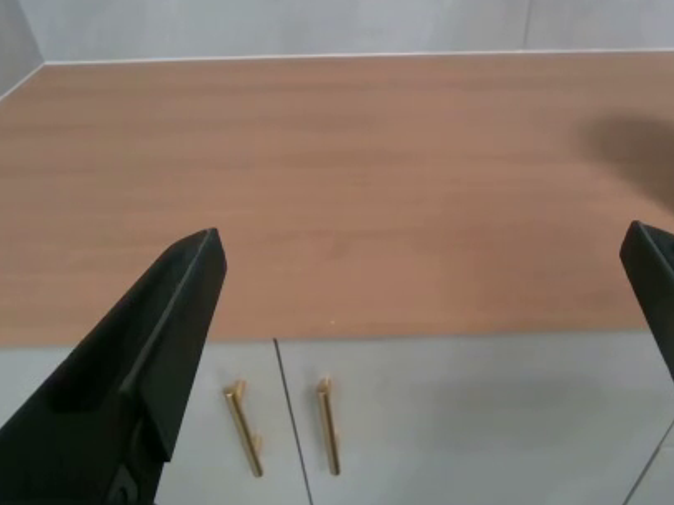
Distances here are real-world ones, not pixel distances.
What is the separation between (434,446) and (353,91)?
0.49 m

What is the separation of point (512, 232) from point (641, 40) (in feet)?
1.95

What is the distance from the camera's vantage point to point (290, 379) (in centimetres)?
45.2

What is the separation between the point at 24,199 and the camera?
57.7cm

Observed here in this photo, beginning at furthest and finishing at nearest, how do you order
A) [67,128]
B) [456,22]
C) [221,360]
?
[456,22] → [67,128] → [221,360]

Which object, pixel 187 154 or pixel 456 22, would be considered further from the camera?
pixel 456 22

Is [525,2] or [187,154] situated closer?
[187,154]

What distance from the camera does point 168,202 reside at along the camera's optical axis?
1.824 ft

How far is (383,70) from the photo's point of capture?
827 mm

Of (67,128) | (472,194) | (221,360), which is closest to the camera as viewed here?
(221,360)

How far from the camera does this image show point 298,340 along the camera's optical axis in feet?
1.35

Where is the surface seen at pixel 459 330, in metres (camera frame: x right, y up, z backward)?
(0.094, -0.059, -0.402)

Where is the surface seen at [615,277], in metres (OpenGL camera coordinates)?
(0.232, -0.020, -0.428)

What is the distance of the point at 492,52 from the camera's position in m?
0.88

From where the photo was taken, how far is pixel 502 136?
64.1 cm

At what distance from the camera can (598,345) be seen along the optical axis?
41.3 cm

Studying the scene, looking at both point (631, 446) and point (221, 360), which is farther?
point (631, 446)

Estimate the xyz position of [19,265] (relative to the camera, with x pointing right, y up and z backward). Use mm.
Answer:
(-275, -12, -490)

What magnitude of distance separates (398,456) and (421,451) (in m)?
0.03

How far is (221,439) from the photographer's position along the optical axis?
526 millimetres

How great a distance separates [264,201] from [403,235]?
150mm

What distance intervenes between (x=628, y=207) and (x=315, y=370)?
342mm

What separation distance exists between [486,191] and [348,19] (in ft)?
1.47
